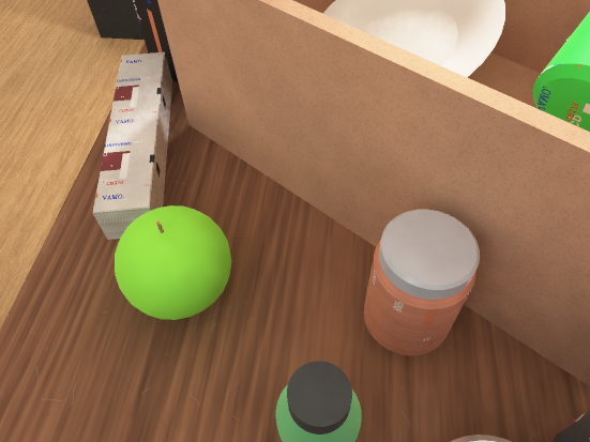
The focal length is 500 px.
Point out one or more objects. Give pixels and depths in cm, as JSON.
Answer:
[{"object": "bottle", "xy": [318, 421], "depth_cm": 22.3}, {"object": "box", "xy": [135, 143], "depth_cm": 42.8}, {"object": "jar", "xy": [420, 280], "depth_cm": 27.6}]

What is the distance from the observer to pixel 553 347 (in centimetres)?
33.4

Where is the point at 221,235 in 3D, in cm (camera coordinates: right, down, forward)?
(-5.1, 1.0, 34.8)

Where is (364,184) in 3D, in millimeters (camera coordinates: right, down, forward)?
(50, -26, 361)

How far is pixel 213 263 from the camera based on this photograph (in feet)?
1.089

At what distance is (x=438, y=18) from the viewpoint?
1.410 ft

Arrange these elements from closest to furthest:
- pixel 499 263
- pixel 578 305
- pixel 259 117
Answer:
1. pixel 578 305
2. pixel 499 263
3. pixel 259 117

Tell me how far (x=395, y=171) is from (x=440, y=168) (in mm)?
36

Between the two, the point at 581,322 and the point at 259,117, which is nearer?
the point at 581,322

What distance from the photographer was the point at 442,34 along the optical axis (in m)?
0.420

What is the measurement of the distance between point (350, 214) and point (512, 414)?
0.583 ft

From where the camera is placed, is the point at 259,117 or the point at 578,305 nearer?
the point at 578,305

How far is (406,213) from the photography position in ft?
0.998

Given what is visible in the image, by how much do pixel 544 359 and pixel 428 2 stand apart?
0.307 m

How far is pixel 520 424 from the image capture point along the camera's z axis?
1.053 ft

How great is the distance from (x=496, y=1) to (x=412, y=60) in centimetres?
17.5

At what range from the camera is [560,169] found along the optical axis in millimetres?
245

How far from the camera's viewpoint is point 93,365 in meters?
0.350
